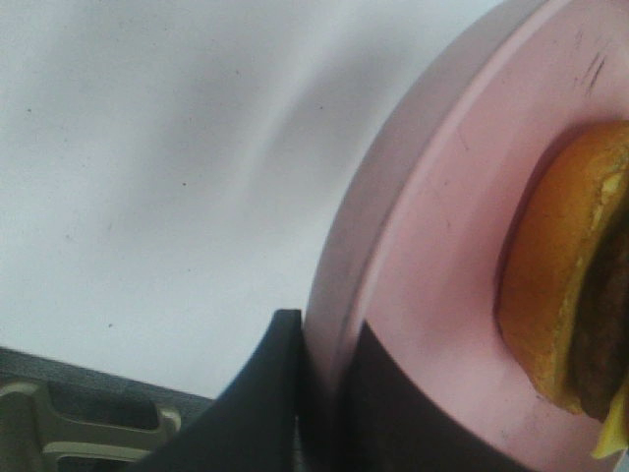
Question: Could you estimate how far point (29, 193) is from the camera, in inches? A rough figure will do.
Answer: Roughly 7 in

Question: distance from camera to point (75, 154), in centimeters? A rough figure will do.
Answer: Roughly 19 cm

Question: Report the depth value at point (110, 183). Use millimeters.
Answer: Roughly 198 mm

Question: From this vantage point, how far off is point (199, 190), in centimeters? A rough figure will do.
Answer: Roughly 22 cm

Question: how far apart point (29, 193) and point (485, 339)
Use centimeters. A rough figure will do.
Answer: Roughly 17 cm

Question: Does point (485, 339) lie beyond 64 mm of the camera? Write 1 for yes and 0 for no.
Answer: 1

